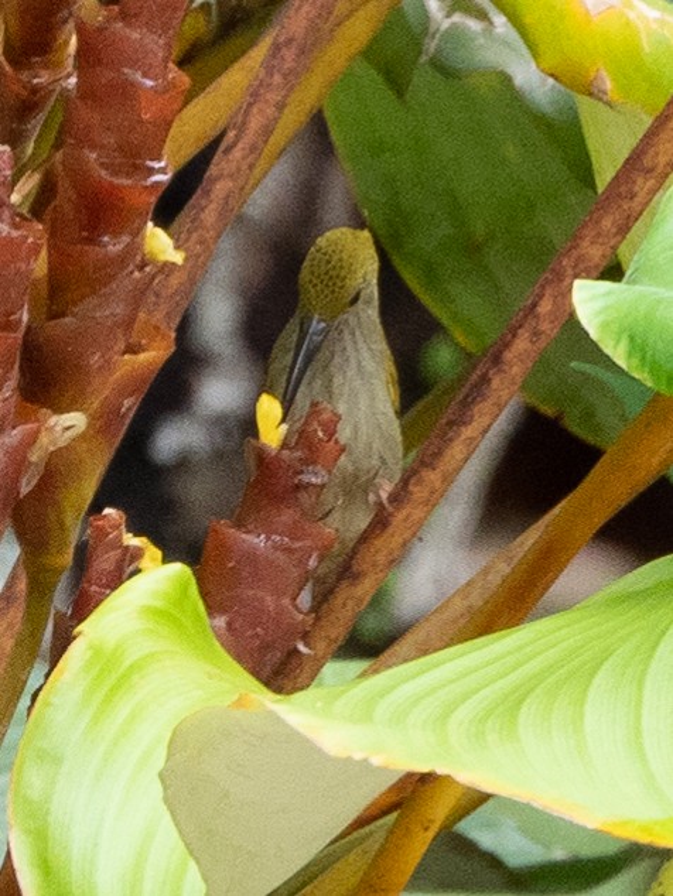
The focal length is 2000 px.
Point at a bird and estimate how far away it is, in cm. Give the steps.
Pixel: (342, 380)
Endpoints: (328, 592), (334, 231)
Size in pixels = √((334 - 328)² + (592 - 231)²) = 361 px
Physical size ≈ 11.3 cm
Distance from the camera = focal length · physical size / size in pixels = 2000 · 11.3 / 361 = 62.6 cm
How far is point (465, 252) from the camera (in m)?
0.529
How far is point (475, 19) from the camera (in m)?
0.473
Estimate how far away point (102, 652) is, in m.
0.308
